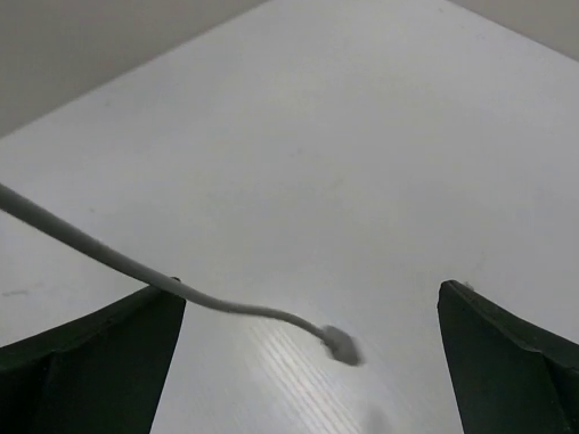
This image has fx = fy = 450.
Distance of the spot at (208, 41) from the lens? I need it in centimetres.
65.9cm.
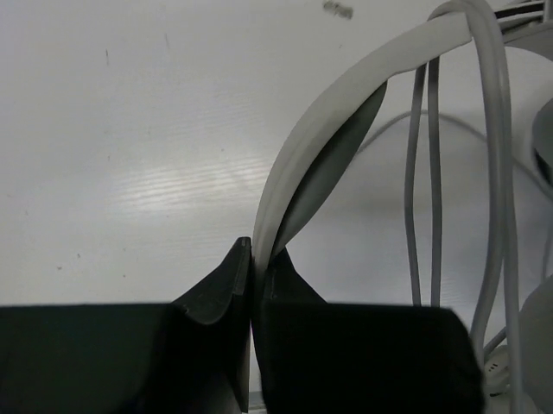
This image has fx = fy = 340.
Distance of the spot at (68, 90) from the lens? I need it in centimetres.
34.5cm.
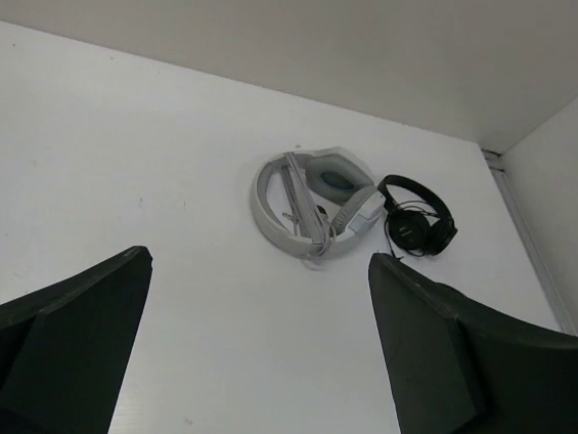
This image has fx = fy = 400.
Distance of the spot at (351, 407) from the lens? I need it in centimetres.
54.6cm.
